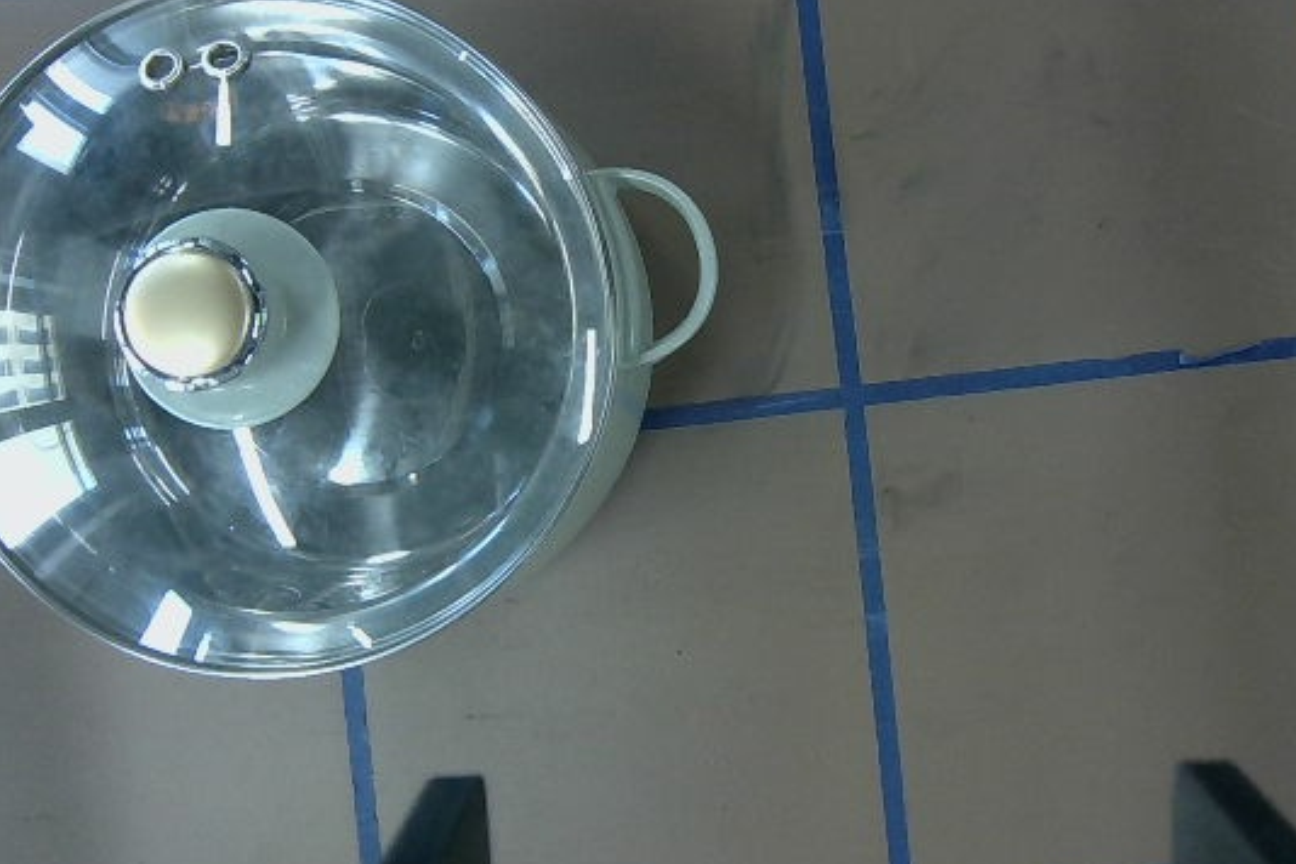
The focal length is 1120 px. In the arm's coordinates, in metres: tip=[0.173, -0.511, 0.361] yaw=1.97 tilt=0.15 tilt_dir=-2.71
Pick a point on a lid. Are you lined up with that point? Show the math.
Lid: pixel (287, 321)
Where the gripper would land: (773, 543)
Error right in the picture ≈ -0.150 m
Error up in the picture ≈ 0.088 m
Picture right, in the arm's axes = (cos(yaw), sin(yaw)) = (cos(1.97), sin(1.97)) = (-0.389, 0.921)
Picture up, in the arm's axes = (-sin(yaw), cos(yaw)) = (-0.921, -0.389)
Move = error right · picture right + error up · picture up = -0.150 · (-0.389, 0.921) + 0.088 · (-0.921, -0.389) = (-0.023, -0.172) m
Target = tip + move = (0.173, -0.511) + (-0.023, -0.172) = (0.150, -0.683) m
Distance to move = √((-0.023)² + (-0.172)²) = 0.174 m
Lined up (within 0.02 m)? 0.174 ≥ 0.02, so no
